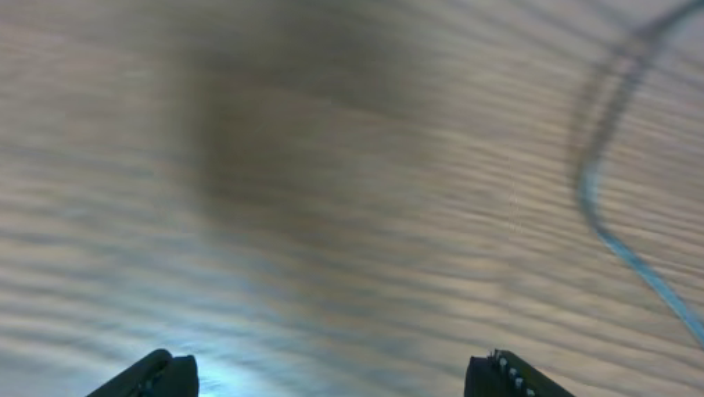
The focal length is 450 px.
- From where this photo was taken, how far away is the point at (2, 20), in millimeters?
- It's 189 mm away.
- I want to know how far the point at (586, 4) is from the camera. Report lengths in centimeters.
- Estimated at 25 cm.
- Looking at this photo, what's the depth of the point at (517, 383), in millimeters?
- I'd say 76 mm.
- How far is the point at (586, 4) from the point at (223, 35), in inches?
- Somewhere around 8 in.
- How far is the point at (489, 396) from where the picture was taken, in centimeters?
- Depth: 7 cm.
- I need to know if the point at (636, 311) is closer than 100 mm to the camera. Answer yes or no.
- No.
